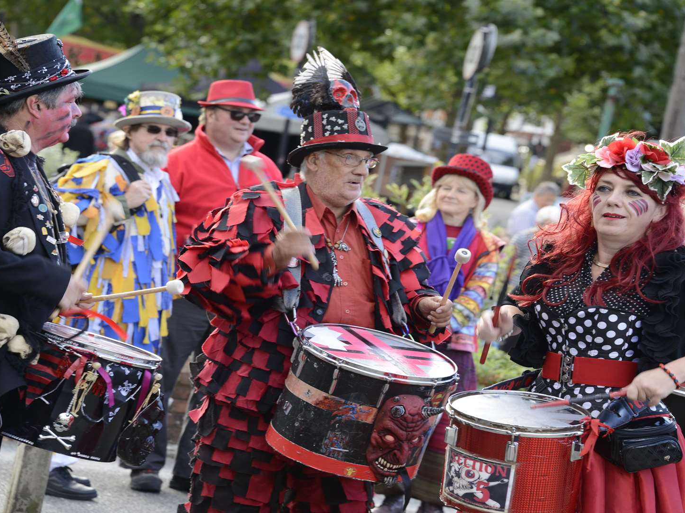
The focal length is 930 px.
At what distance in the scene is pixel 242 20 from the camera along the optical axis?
13829 millimetres

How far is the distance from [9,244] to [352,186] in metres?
1.28

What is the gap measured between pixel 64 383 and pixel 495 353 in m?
4.89

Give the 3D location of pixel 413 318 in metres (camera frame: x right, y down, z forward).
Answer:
(0.28, 0.25, 3.75)

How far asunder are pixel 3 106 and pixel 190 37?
1141cm

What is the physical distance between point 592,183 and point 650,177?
10.8 inches

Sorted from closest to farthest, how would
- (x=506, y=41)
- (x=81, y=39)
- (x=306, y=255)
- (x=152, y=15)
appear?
(x=306, y=255) < (x=506, y=41) < (x=152, y=15) < (x=81, y=39)

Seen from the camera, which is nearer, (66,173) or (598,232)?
(598,232)

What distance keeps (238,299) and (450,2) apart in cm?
1079

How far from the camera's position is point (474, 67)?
9.83m

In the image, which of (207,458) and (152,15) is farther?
(152,15)

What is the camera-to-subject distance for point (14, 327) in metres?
3.10

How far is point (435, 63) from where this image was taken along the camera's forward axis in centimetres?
1334

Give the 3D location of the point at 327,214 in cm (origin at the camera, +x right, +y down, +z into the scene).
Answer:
(-6, -17, 366)

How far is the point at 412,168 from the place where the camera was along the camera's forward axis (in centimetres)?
1689

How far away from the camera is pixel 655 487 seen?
3140mm

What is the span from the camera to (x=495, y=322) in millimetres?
3479

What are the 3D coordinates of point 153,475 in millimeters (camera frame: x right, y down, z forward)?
(-1045, 1216, 5139)

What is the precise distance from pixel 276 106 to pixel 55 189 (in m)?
11.9

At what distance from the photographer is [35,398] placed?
3.21 metres

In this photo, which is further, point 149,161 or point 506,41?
point 506,41

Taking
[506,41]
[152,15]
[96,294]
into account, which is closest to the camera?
[96,294]

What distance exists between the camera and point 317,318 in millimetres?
3477
